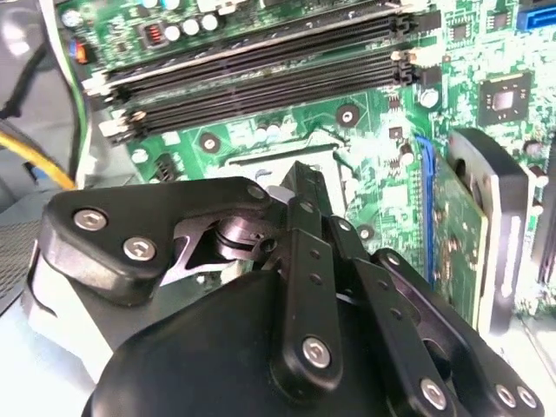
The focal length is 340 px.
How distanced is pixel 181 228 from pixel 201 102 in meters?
0.104

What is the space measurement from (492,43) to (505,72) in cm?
1.5

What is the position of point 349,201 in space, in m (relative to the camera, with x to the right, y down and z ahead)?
(0.042, -0.003, 0.201)

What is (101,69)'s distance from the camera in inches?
6.93

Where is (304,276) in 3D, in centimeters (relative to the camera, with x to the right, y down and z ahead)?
(0.6, 1.7, 8.2)

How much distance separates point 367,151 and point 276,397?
149 mm

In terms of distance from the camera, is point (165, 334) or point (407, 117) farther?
point (407, 117)

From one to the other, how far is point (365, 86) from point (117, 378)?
152 millimetres

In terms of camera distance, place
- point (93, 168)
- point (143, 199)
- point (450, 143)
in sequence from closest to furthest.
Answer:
point (143, 199) → point (450, 143) → point (93, 168)

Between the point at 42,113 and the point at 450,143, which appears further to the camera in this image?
the point at 42,113

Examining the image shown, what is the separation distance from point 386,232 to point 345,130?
0.237ft

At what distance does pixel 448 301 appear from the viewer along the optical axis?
180mm

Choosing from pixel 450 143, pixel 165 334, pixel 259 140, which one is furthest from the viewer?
pixel 259 140

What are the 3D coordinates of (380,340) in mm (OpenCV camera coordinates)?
(23, 30, 76)

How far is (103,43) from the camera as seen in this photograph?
0.169 meters

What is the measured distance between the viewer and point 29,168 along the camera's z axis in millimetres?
227

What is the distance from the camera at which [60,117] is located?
0.205 m

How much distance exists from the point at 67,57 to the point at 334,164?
14.8 centimetres

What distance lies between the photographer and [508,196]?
0.377ft

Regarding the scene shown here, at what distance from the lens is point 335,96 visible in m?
0.169

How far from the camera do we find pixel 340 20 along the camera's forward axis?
0.414 ft

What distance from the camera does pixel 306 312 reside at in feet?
0.235

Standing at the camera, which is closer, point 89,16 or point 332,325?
point 332,325
